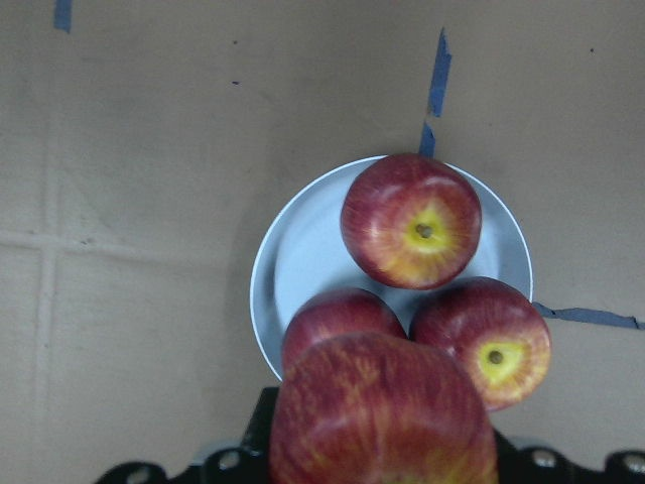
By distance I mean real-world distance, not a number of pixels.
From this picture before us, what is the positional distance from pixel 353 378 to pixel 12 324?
11.50 inches

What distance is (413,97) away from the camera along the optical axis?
29.7 centimetres

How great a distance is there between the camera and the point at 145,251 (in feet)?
1.008

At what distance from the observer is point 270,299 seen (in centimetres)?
31.0

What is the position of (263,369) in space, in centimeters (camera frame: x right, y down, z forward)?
(-4.2, 8.8, 32.6)

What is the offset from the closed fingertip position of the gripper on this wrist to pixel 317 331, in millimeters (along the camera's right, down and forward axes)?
(-15, -9, 99)

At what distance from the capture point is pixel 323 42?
0.289 m

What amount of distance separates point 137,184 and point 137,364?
124mm

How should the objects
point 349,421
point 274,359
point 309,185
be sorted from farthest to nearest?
point 274,359
point 309,185
point 349,421

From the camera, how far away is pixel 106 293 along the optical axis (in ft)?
1.021

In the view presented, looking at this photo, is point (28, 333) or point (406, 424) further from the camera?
point (28, 333)

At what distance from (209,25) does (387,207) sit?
160 mm

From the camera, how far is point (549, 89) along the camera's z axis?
0.986 ft

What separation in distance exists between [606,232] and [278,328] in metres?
0.233

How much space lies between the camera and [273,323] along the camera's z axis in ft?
1.018

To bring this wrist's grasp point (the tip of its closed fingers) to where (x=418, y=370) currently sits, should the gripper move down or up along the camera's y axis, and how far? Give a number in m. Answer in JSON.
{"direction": "up", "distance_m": 0.025}

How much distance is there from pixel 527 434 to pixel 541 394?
1.29 inches

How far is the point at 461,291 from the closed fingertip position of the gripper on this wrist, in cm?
13.4

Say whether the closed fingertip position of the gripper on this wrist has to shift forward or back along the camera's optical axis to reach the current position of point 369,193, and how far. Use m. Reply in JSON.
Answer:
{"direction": "forward", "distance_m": 0.081}

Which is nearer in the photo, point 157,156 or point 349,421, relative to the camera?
point 349,421

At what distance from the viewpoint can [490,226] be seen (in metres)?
0.305

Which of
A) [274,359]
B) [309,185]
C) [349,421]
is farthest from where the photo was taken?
[274,359]

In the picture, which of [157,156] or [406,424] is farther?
[157,156]

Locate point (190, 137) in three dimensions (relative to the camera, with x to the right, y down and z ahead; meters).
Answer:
(-0.084, -0.067, 0.295)

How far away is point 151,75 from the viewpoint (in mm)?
288

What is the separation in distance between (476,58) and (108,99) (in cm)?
23.1

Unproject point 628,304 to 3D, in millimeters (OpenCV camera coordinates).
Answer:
(216, 43, 330)
